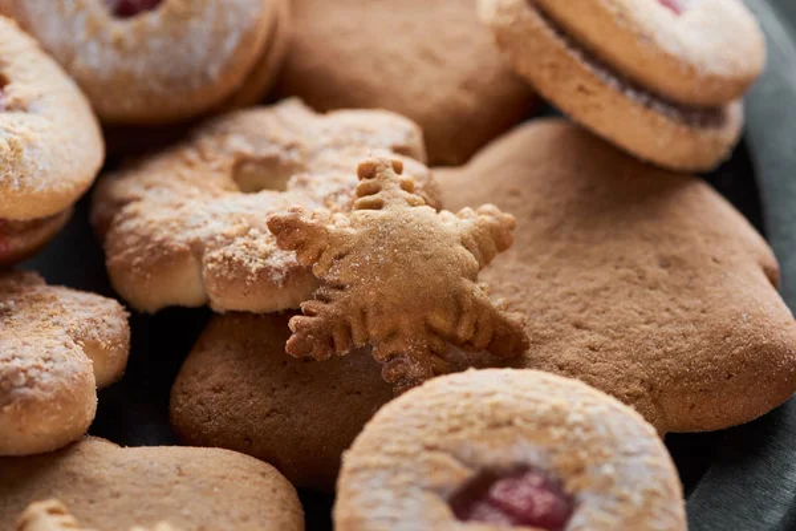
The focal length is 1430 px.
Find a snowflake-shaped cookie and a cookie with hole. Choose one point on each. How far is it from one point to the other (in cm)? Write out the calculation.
Snowflake-shaped cookie: at (398, 278), depth ≈ 20.1 cm
Cookie with hole: at (232, 201), depth ≈ 22.5 cm
Difference across the image ≈ 2.9 cm
Depth difference = 22.5 − 20.1 = 2.4 cm
Distance = √(difference across the image² + depth difference²) = √(2.9² + 2.4²) = 3.8 cm
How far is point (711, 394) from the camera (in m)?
0.211
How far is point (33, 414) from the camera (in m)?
0.192
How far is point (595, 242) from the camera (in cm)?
23.2
